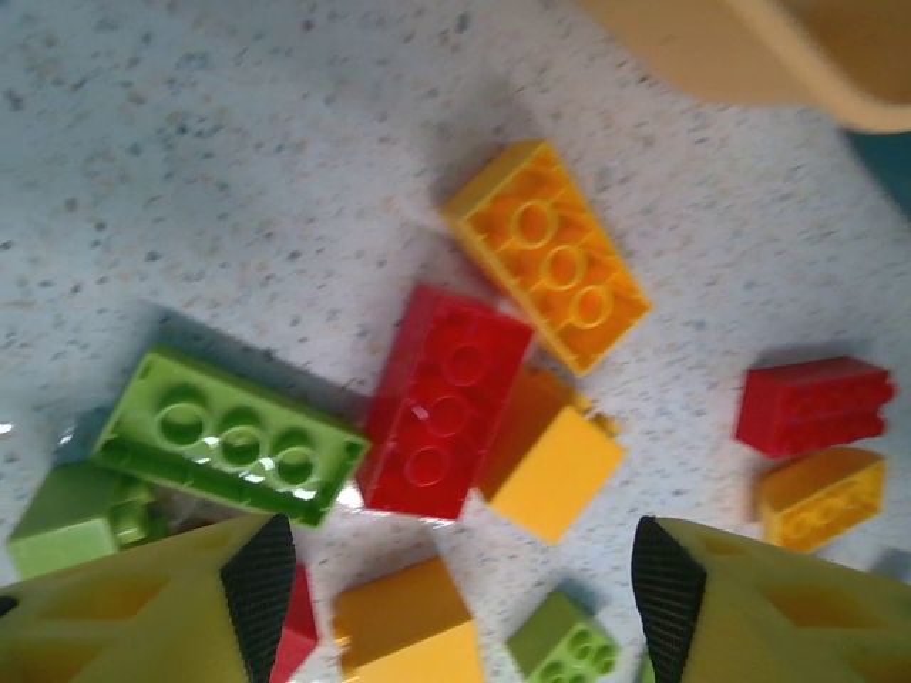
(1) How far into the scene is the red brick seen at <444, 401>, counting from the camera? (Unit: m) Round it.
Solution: The red brick seen at <444, 401> sits about 0.16 m away.
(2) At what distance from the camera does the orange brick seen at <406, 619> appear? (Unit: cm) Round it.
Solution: Somewhere near 17 cm.
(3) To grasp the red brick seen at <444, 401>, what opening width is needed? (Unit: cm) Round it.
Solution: I'd put it at 4 cm.
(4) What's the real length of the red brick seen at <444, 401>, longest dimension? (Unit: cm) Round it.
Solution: Around 6 cm, longest side.
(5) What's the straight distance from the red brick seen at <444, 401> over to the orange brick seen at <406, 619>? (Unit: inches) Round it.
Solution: It comes to 3 in.
